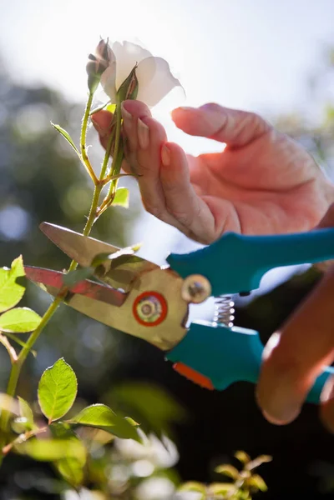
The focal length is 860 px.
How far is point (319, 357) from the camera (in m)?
0.318
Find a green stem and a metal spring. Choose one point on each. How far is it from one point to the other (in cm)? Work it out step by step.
Green stem: pixel (83, 139), depth ≈ 40.8 cm
Metal spring: pixel (224, 311), depth ≈ 43.8 cm
Difference in the image plane ≈ 10.8 cm
Depth difference = 43.8 − 40.8 = 3.0 cm
Total distance = √(difference in the image plane² + depth difference²) = √(10.8² + 3.0²) = 11.2 cm
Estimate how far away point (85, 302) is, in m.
0.430
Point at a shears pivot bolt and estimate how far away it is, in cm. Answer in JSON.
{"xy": [149, 308], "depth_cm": 43.6}
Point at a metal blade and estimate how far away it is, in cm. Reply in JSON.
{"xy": [123, 304], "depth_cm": 43.7}
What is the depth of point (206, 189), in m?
0.593
